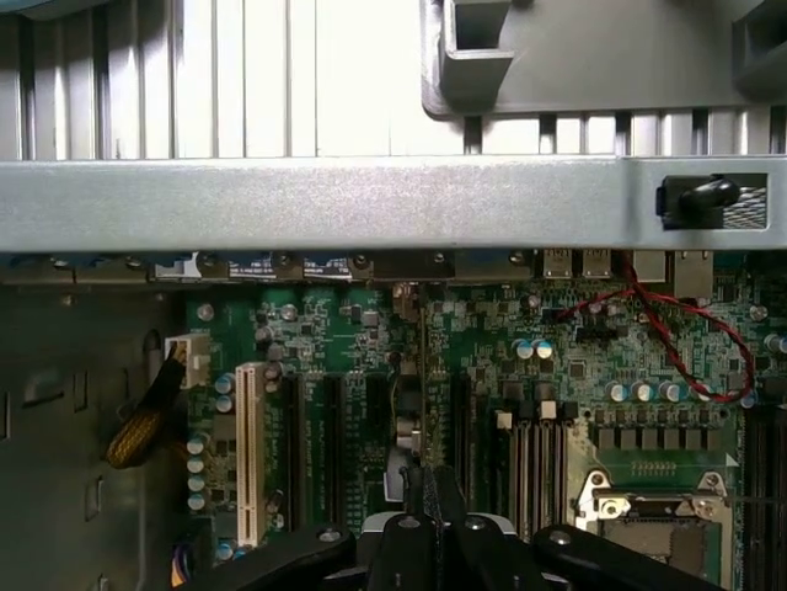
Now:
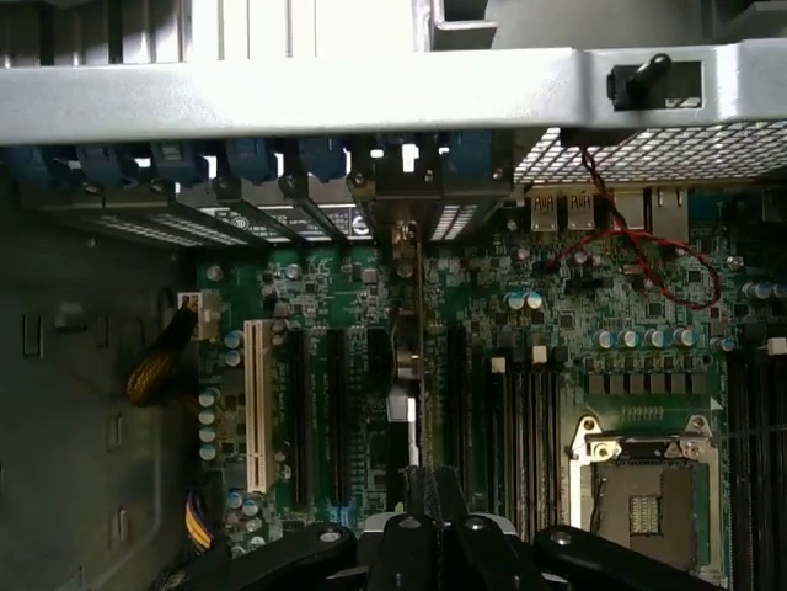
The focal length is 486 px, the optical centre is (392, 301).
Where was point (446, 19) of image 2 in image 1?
[459, 46]
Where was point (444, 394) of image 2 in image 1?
[446, 444]
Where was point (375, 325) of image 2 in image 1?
[375, 370]
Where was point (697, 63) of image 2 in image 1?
[763, 175]
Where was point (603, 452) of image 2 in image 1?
[611, 509]
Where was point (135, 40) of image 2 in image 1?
[122, 54]
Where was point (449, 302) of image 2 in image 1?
[453, 347]
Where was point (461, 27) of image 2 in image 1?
[475, 57]
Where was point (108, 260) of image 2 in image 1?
[87, 314]
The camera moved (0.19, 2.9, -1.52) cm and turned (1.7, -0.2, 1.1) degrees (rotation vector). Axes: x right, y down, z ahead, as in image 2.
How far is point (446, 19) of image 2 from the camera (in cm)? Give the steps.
Same point in image 1: (459, 46)
Lens distortion: small
Corrected for the turn = (459, 46) rotated by (-1.7, 0.2, -1.1) degrees = (455, 63)
Shift in y = 63 - 19 = 44 px
Pixels from centre = 63 - 301 = -238 px
Depth = (focal length · move down - pixels from centre · move ahead) / shift = (486 · 2.9 - (-238) · (-1.52)) / 44 = (1409.4 - 361.76) / 44 = 1047.64 / 44 = 23.8 cm
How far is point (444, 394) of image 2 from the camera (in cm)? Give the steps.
Same point in image 1: (446, 444)
Lens distortion: small
Corrected for the turn = (446, 444) rotated by (-1.7, 0.2, -1.1) degrees = (451, 459)
Shift in y = 459 - 394 = 65 px
Pixels from centre = 459 - 301 = 158 px
Depth = (focal length · move down - pixels from centre · move ahead) / shift = (486 · 2.9 - 158 · (-1.52)) / 65 = (1409.4 - (-240.16)) / 65 = 1649.56 / 65 = 25.4 cm
